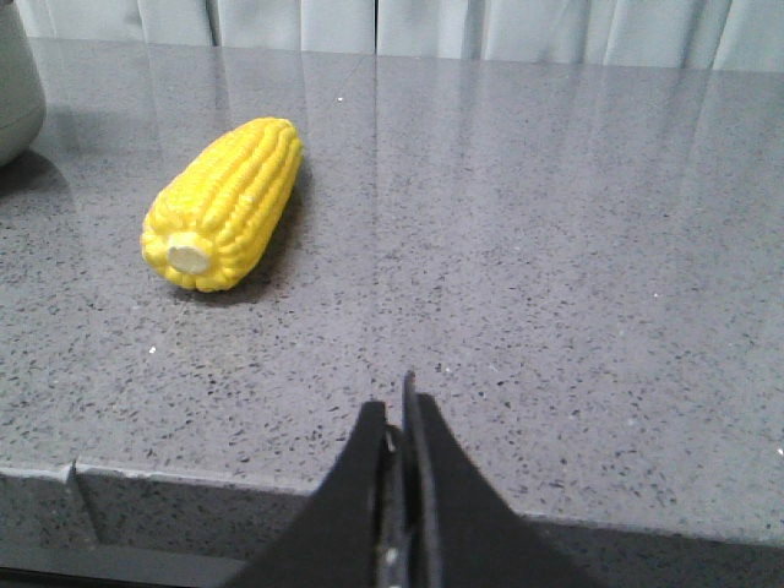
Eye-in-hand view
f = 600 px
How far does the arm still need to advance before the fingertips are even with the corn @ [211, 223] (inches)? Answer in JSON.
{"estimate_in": 5.5}
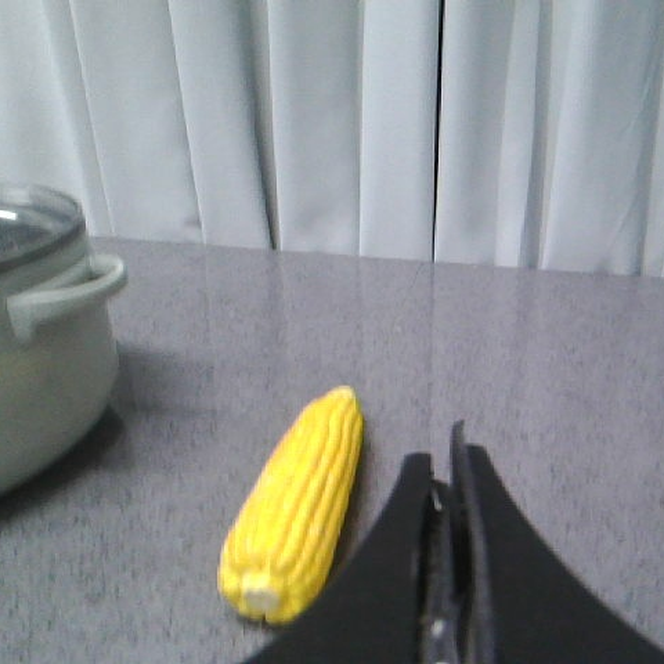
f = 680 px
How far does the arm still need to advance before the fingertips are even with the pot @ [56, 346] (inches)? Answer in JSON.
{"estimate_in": 10.0}
